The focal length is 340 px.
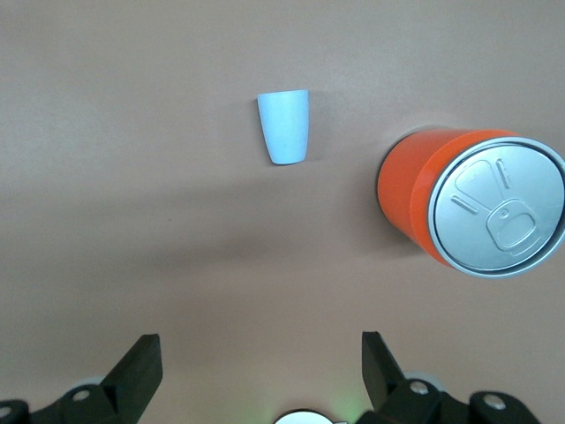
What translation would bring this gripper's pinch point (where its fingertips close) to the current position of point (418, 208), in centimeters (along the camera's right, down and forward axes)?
(16.9, -6.6, 23.8)

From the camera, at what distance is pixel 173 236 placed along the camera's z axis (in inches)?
23.63

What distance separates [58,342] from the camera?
2.141 ft

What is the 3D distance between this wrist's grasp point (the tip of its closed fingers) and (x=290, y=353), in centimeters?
53.0

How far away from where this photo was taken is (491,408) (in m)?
0.093

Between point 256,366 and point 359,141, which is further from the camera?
point 256,366

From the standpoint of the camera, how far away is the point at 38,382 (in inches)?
26.52

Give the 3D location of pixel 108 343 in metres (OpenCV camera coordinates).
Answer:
(-0.339, 0.249, 0.651)

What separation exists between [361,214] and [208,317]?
33.8 centimetres

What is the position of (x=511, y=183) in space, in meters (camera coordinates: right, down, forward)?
(0.250, -0.033, 0.373)

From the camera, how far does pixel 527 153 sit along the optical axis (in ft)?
1.201

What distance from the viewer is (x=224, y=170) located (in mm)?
573

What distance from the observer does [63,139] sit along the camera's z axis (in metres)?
0.563

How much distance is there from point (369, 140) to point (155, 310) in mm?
489

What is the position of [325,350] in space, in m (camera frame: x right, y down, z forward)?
(0.077, 0.260, 0.648)

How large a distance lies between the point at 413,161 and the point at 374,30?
22.6 cm

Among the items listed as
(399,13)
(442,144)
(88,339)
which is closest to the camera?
(442,144)

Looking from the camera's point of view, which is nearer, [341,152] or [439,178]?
[439,178]

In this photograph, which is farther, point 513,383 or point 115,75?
point 513,383

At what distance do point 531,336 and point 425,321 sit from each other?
20.3cm

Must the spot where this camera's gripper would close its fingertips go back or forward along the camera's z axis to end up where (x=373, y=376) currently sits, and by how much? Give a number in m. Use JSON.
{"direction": "back", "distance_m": 0.028}

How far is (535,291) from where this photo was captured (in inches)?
24.24

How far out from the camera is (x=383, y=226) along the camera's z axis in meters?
0.592

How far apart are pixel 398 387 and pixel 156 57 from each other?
571mm

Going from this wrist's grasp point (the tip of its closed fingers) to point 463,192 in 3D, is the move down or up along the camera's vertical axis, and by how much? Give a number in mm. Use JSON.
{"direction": "up", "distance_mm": 83}

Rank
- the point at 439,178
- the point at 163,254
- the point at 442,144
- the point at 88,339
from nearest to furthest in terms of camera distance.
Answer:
1. the point at 439,178
2. the point at 442,144
3. the point at 163,254
4. the point at 88,339

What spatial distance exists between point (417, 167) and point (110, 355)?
64.6 cm
